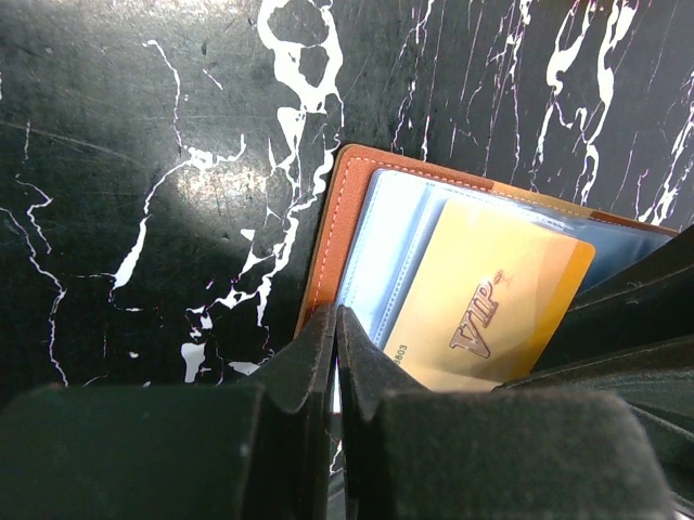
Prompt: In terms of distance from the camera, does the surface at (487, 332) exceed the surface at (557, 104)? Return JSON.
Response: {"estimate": false}

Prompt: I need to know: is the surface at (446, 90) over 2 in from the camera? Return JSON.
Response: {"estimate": true}

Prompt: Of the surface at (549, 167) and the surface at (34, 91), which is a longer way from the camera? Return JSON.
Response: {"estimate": "surface at (549, 167)"}

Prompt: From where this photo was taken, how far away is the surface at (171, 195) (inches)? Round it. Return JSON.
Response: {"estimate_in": 4}

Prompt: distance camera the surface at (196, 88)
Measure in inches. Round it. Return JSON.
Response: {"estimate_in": 4}

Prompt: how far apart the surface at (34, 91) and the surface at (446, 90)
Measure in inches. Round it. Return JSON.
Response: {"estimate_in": 5}

